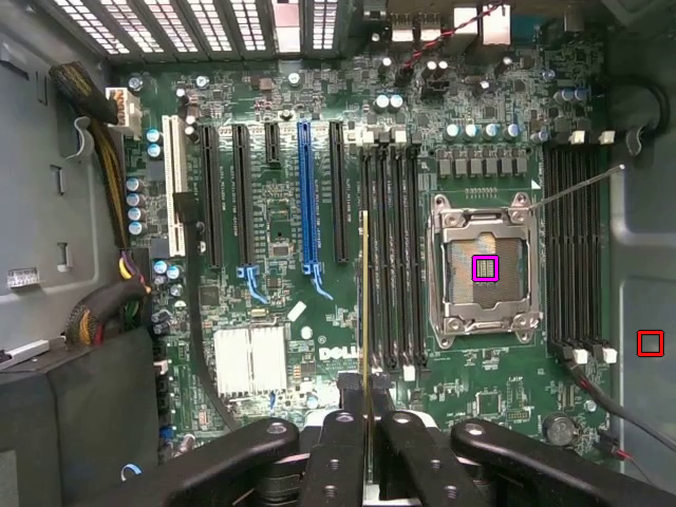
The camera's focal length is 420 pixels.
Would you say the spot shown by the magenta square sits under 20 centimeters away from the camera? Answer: no
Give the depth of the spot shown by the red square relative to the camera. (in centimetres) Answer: approx. 25.8 centimeters
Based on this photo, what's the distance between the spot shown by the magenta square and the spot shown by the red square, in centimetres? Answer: approx. 11.0 centimeters
